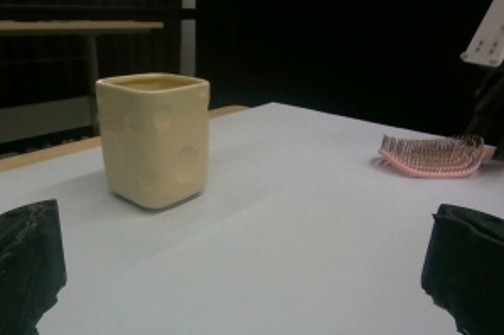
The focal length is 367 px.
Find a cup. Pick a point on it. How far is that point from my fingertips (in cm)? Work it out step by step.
Where the fingertips would meet: pixel (240, 226), depth ≈ 11.4 cm
Cup: pixel (156, 138), depth ≈ 30.1 cm
Forward = object depth - fingertip depth = 30.1 - 11.4 = 18.7 cm
Right of the fingertips ≈ -5.3 cm
Down from the fingertips ≈ -6.0 cm
Distance = √(forward² + right² + down²) = √(18.7² + (-5.3)² + (-6.0)²) = 20.3 cm
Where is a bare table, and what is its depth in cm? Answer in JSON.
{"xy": [274, 278], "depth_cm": 25.9}
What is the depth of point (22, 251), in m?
0.076
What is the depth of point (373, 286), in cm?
25.3
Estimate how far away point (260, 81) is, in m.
1.396
